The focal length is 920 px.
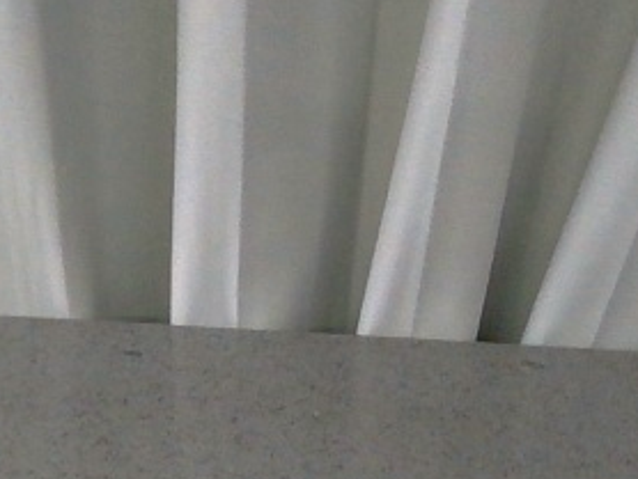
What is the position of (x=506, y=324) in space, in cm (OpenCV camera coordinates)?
(13.7, 6.4, 68.9)

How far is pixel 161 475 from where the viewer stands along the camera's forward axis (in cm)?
51.0

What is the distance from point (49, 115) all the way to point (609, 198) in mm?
359

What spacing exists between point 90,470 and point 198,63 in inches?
9.92

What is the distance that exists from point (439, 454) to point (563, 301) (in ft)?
0.540

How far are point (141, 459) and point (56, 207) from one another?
191mm

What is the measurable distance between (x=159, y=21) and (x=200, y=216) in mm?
127

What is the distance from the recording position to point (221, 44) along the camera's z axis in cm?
55.5

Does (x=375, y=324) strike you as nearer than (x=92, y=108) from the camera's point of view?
No

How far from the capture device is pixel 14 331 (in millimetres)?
638

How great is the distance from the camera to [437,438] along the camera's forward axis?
22.08 inches

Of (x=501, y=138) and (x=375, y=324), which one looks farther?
(x=375, y=324)

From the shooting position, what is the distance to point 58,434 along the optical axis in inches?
21.14

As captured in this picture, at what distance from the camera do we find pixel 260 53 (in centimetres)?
56.5

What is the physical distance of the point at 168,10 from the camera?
57.9 centimetres

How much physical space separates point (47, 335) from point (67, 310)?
0.029 meters

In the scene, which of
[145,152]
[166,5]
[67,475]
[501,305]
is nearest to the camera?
[67,475]

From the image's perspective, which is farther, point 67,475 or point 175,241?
point 175,241

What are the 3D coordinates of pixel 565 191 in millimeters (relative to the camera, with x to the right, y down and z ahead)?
(162, -30, 632)

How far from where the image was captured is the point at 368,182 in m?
0.635

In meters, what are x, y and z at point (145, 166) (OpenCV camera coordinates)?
(-0.120, -0.050, 0.632)

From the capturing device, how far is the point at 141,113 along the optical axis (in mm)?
615

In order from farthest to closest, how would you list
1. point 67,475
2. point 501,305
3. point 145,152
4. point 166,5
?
point 501,305
point 145,152
point 166,5
point 67,475
